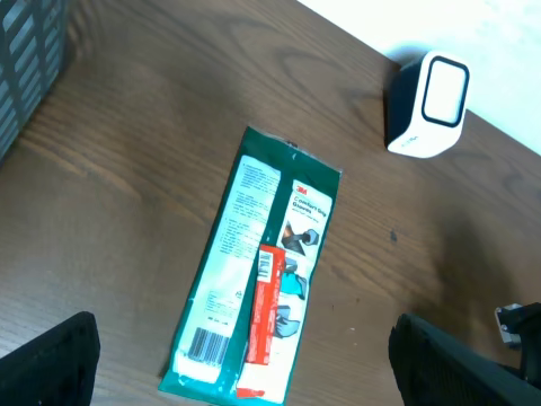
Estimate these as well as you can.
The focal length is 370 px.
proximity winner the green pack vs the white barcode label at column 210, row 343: the white barcode label
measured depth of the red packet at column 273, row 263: 16 inches
